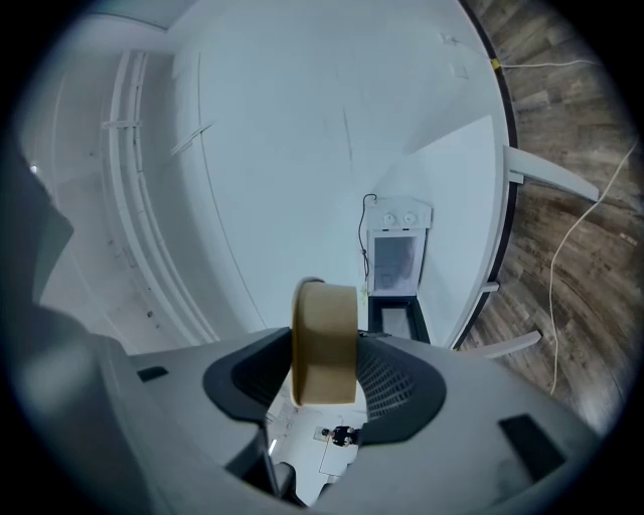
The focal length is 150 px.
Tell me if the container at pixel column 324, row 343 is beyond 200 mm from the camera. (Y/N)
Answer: N
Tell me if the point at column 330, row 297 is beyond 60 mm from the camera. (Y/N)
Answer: Y
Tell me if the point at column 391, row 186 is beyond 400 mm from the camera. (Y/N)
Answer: Y
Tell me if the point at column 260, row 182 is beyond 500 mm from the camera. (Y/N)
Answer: Y
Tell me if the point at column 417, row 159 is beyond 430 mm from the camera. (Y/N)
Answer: Y
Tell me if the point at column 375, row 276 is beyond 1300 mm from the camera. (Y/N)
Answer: N
